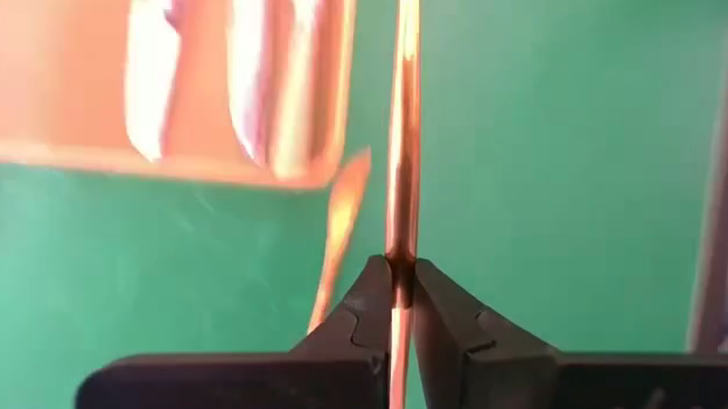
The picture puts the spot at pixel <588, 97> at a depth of 235 millimetres.
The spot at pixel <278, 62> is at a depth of 218 millimetres.
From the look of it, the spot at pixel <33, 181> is 205 millimetres from the camera.
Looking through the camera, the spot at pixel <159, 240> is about 208 millimetres away.
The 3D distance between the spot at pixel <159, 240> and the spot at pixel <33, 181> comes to 75 millimetres.
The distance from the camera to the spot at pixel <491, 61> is 232 millimetres.
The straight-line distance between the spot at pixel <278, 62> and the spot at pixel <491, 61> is 129 millimetres.
